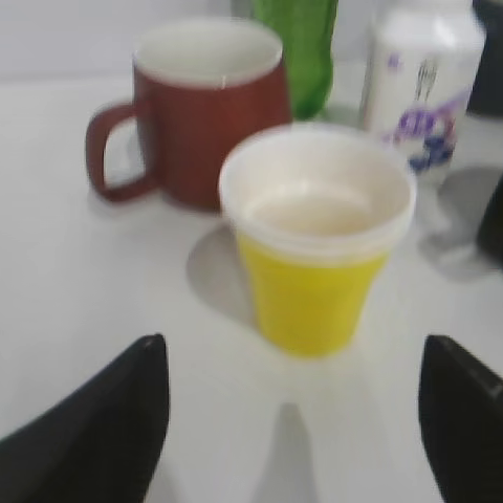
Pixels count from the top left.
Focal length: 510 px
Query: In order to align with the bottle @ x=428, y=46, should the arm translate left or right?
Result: My answer: right.
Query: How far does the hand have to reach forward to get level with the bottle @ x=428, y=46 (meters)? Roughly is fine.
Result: Looks like 0.18 meters.
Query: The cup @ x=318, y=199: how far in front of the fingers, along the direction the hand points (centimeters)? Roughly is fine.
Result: I'd say 11 centimeters.
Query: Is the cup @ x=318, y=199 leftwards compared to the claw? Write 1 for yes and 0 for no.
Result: 0
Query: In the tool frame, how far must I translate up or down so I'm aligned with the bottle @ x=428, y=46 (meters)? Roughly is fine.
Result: It's 0.07 meters up.
